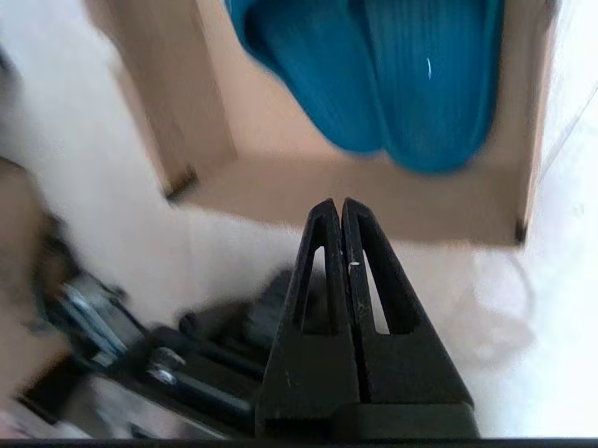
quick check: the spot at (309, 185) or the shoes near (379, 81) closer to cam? The shoes near (379, 81).
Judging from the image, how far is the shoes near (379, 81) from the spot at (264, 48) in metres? 0.11m.
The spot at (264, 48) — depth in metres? 0.36m.
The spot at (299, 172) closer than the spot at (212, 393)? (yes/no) No.
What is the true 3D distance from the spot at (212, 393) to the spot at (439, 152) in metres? 0.29m.
